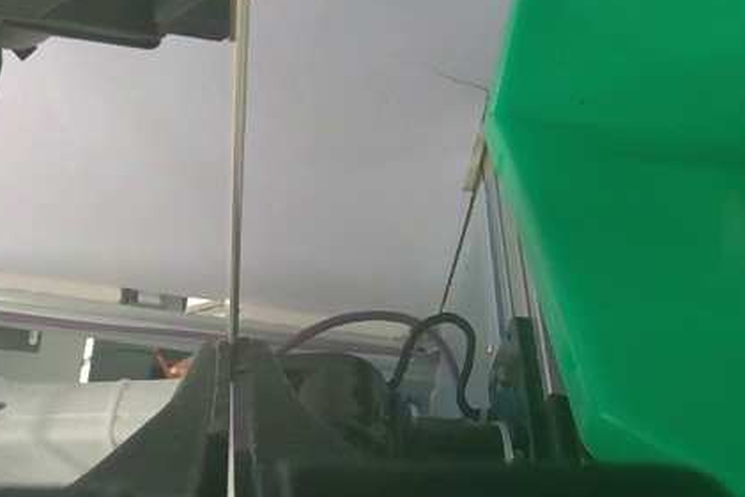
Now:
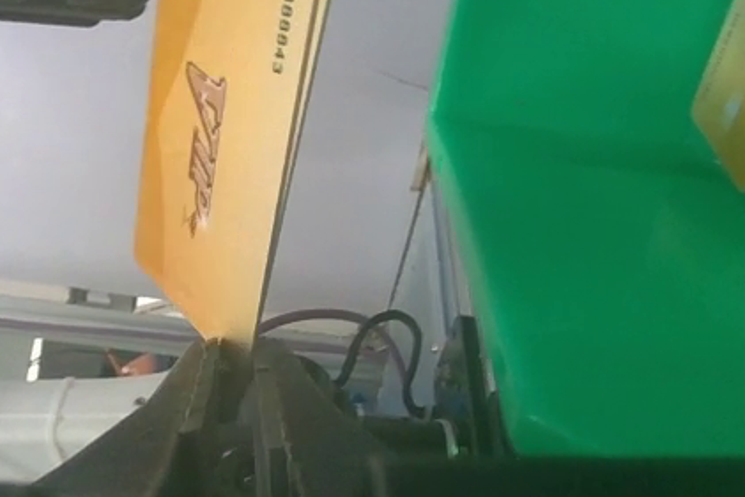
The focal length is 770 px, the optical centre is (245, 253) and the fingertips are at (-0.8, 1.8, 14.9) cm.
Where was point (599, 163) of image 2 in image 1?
[666, 161]
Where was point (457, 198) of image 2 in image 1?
[519, 197]
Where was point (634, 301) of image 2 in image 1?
[708, 301]
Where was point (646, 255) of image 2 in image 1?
[720, 254]
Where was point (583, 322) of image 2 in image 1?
[654, 322]
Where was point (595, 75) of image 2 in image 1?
[662, 71]
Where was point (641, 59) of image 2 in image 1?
[711, 54]
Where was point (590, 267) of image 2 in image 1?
[660, 267]
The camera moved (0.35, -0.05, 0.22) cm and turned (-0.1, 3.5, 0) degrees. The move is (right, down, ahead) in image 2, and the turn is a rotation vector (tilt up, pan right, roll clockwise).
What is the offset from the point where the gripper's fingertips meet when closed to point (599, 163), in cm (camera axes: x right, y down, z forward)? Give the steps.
Match in image 1: (666, 161)
Lens distortion: small
Corrected for the turn = (666, 161) rotated by (0.1, -3.5, 0) degrees = (607, 162)
Disparity in x = 607 − 599 = 8 px, too small to triangulate
Depth by eye ≈ 20.4 cm
Right of the camera = (x − centre x) × depth ÷ focal length = (599 − 245) × 20.4 ÷ 770 = 9.4 cm
Down from the camera = (y − centre y) × depth ÷ focal length = (163 − 253) × 20.4 ÷ 770 = -2.4 cm
From the fingertips = (right, down, depth) − fingertips = (9.4, -2.4, 20.4) − (-0.8, 1.8, 14.9) = (10.2, -4.2, 5.5) cm
Between the fingers? no
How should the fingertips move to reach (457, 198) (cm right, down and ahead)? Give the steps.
Match in image 1: (519, 197)
Lens distortion: small, but the parallax is too slight for a reliable depth
Depth by eye ≈ 18.5 cm
Right of the camera = (x − centre x) × depth ÷ focal length = (457 − 245) × 18.5 ÷ 770 = 5.1 cm
Down from the camera = (y − centre y) × depth ÷ focal length = (198 − 253) × 18.5 ÷ 770 = -1.3 cm
From the fingertips = (right, down, depth) − fingertips = (5.1, -1.3, 18.5) − (-0.8, 1.8, 14.9) = (5.9, -3.1, 3.6) cm
Between the fingers? no
